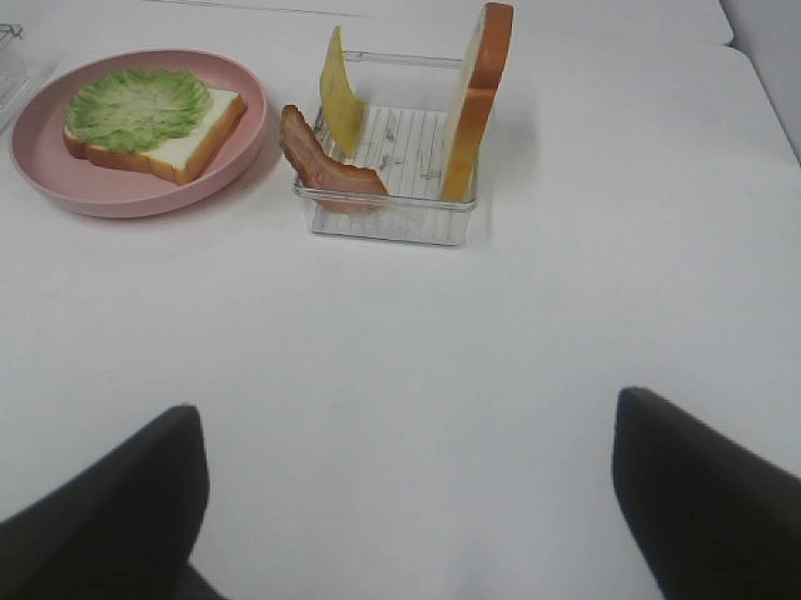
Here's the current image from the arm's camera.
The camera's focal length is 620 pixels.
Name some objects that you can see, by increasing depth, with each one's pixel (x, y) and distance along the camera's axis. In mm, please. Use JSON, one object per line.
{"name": "bread slice", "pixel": [483, 64], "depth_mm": 421}
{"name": "bacon strip", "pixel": [299, 144], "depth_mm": 448}
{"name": "bread slice", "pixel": [180, 161], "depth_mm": 496}
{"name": "pink plate", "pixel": [38, 151], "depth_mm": 519}
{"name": "yellow cheese slice", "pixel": [343, 110], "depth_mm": 539}

